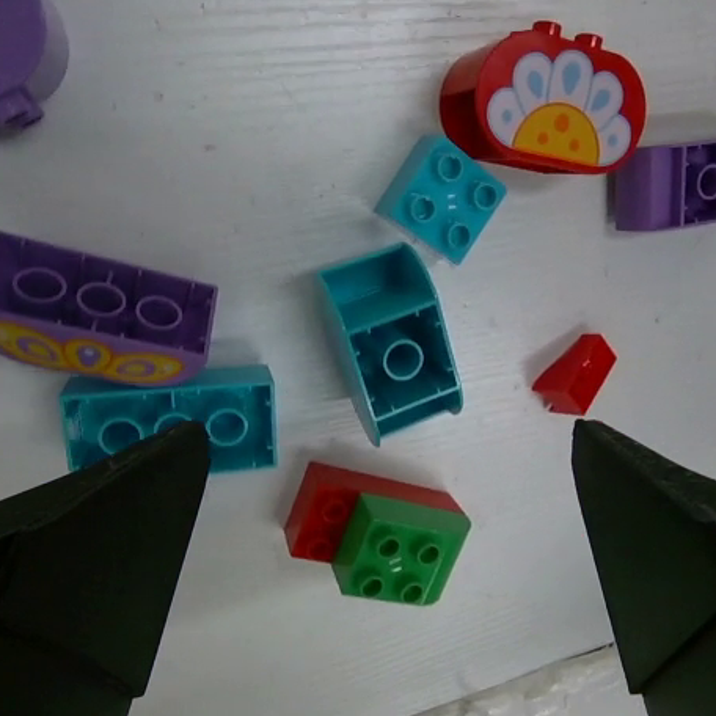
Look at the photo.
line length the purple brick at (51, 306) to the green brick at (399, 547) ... 13 cm
